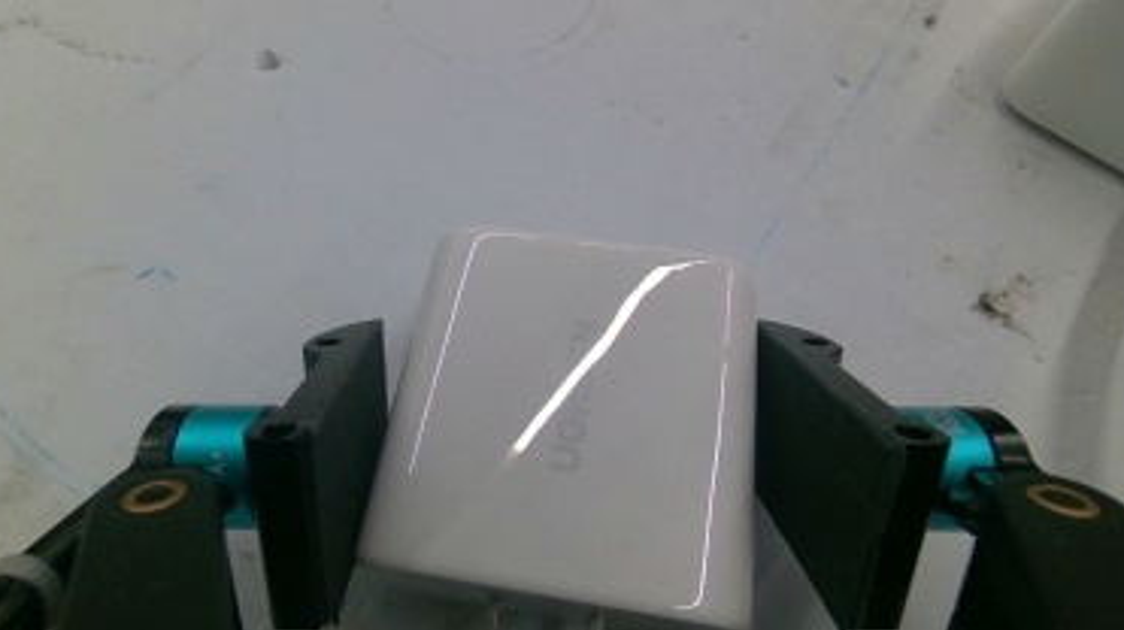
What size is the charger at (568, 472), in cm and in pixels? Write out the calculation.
Real span ≈ 4.6 cm
Opposite edges: (551, 608), (597, 245)
Apparent span = √((597 − 551)² + (608 − 245)²) = 366 px
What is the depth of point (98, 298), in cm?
12.1
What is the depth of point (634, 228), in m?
0.123
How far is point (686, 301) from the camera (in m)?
0.083
